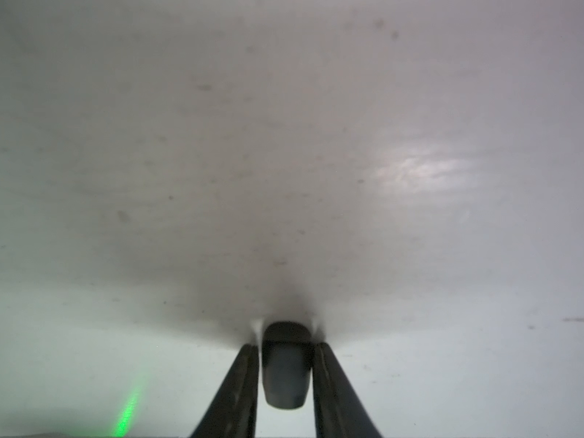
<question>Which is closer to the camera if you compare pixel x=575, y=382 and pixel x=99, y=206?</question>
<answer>pixel x=99, y=206</answer>
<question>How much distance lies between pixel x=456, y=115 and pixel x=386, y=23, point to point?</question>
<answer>about 2.1 centimetres</answer>
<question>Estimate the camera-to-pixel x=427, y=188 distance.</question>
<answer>about 5.7 centimetres</answer>
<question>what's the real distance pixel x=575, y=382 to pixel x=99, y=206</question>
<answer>about 19.4 centimetres</answer>
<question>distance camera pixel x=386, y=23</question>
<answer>about 4.0 centimetres</answer>
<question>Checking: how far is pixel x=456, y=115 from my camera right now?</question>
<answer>about 4.8 centimetres</answer>
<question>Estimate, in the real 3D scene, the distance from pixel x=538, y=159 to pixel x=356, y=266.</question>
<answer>about 4.6 centimetres</answer>
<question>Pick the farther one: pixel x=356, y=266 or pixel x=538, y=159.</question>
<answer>pixel x=356, y=266</answer>
